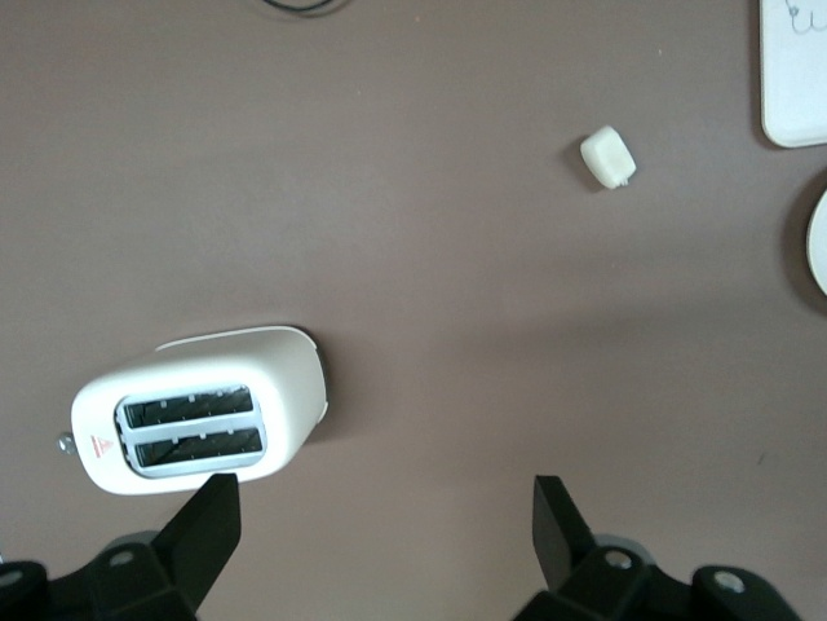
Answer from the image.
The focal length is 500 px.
* **the bun width:** 1.9 in.
* **the toaster z-depth:** 20.3 in.
* **object length the bun:** 2.7 in.
